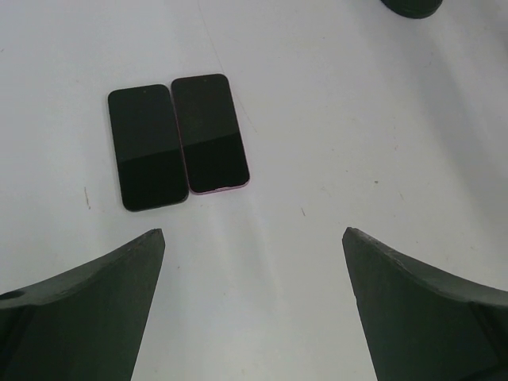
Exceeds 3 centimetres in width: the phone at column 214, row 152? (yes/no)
yes
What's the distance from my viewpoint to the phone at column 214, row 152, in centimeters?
about 36.9 centimetres
